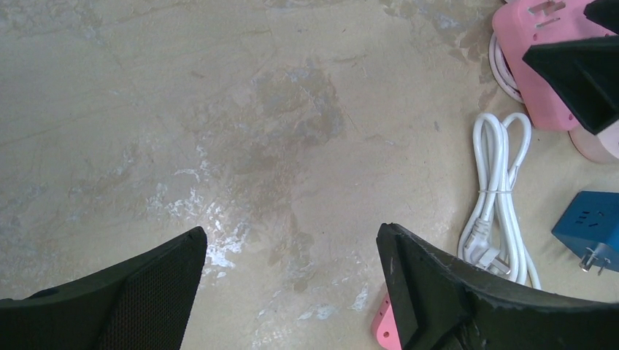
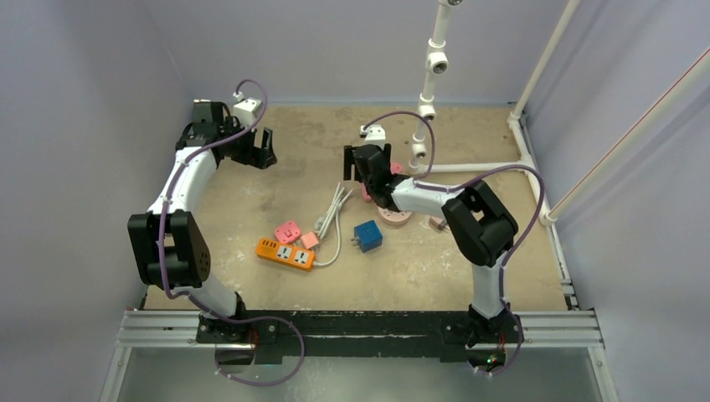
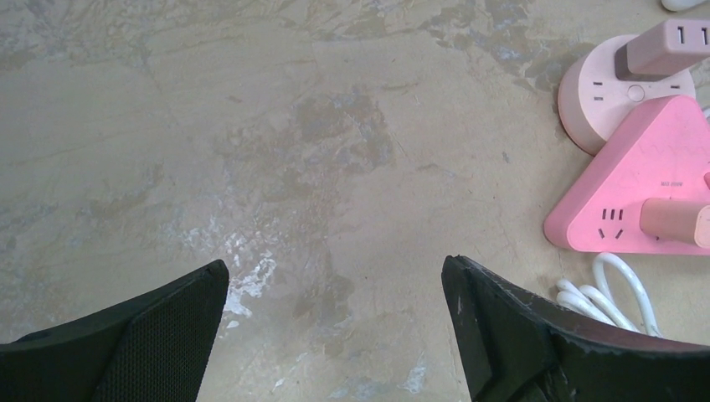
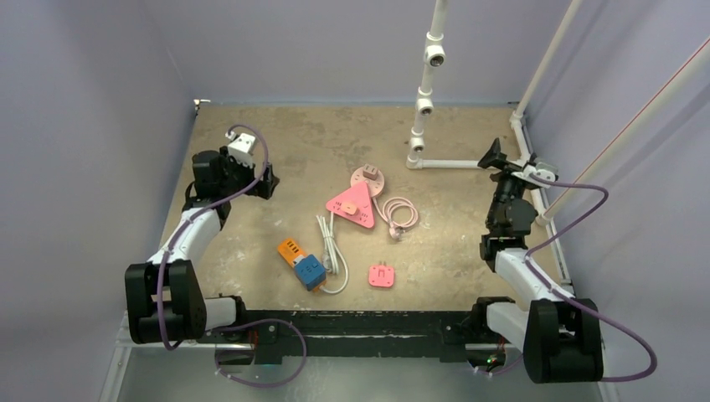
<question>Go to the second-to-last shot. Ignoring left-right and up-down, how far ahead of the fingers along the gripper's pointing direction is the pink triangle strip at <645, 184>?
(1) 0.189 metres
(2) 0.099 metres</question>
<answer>2</answer>
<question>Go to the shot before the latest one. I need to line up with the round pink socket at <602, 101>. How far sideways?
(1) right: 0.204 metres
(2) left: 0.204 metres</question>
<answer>1</answer>
